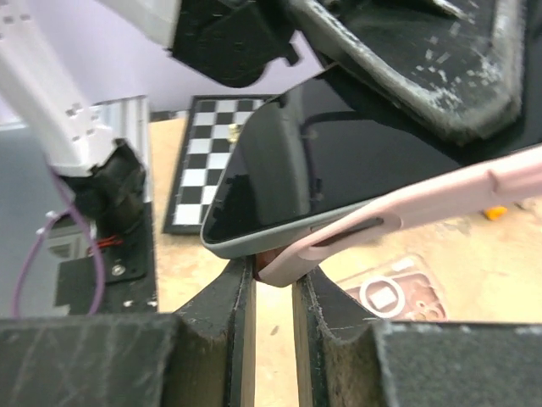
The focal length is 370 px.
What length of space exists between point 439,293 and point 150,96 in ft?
2.059

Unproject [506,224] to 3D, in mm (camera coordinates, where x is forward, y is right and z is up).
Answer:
(549, 361, -32)

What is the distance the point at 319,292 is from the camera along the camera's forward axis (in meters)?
0.093

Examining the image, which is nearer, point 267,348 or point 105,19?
point 267,348

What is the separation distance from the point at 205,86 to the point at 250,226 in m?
0.685

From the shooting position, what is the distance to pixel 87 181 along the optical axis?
1.378 feet

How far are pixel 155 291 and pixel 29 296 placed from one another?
0.163m

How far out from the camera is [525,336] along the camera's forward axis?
0.107 feet

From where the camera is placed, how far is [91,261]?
1.674ft

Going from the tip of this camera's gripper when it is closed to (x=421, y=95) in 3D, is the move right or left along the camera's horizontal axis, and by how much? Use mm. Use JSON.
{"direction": "right", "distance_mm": 30}

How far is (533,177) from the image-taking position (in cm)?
6.1

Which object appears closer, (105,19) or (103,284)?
(103,284)

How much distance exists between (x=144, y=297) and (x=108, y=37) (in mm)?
446

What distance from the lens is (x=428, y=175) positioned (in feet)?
0.234

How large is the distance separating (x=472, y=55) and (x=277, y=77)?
69.2 cm

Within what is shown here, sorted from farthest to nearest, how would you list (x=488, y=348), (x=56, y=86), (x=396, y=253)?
(x=396, y=253), (x=56, y=86), (x=488, y=348)

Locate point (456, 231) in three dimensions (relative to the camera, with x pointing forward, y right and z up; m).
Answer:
(0.541, 0.278, -0.043)

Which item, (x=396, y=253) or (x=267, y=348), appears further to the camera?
(x=396, y=253)

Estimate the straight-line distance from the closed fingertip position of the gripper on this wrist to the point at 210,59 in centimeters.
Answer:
15.7

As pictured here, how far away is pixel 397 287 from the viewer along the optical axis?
0.477m

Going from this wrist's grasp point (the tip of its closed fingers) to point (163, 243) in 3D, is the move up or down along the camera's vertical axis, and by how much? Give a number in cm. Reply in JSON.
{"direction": "down", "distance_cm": 3.0}

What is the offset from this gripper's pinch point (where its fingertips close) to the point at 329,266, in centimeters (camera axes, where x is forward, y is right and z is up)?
(36.1, 7.9, -6.0)

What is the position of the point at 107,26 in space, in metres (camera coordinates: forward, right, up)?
(0.619, -0.272, 0.294)

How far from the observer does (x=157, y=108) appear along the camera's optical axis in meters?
0.751

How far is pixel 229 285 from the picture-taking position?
0.099 metres

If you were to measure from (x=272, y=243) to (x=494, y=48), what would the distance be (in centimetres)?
6.5

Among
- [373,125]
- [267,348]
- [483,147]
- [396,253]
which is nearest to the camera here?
[483,147]
